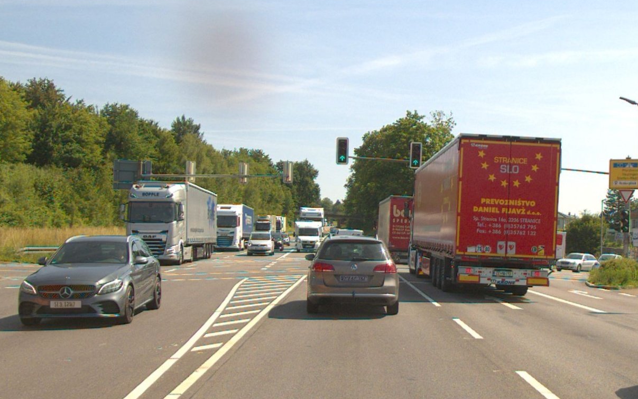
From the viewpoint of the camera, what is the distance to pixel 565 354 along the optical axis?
1104 cm

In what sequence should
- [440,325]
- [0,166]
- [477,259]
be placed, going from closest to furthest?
[440,325] < [477,259] < [0,166]

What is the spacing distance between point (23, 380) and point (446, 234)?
51.0 feet

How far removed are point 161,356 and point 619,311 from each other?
38.6ft

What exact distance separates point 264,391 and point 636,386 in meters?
3.89

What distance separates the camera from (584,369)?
9792 mm

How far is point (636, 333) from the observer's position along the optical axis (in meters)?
13.9

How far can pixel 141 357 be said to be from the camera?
428 inches

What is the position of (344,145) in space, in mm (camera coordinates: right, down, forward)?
(1400, -2720, 45728)

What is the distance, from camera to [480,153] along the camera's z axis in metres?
20.9

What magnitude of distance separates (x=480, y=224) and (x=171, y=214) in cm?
2394

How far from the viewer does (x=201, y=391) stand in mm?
8319

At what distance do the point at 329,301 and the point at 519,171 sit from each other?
25.5 ft

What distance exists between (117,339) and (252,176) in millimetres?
43429

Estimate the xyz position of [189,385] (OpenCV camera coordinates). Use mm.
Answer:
(-1307, 1792, 8684)

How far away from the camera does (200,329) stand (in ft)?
45.8

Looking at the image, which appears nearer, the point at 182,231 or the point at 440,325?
the point at 440,325

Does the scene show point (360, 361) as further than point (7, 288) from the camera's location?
No

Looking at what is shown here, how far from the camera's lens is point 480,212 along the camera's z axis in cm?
2088

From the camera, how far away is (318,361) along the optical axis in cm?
1026

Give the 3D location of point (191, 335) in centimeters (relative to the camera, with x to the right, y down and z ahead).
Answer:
(-194, 198, 1317)

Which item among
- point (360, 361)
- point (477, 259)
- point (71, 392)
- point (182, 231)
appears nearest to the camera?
point (71, 392)

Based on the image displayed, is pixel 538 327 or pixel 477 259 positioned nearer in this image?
pixel 538 327
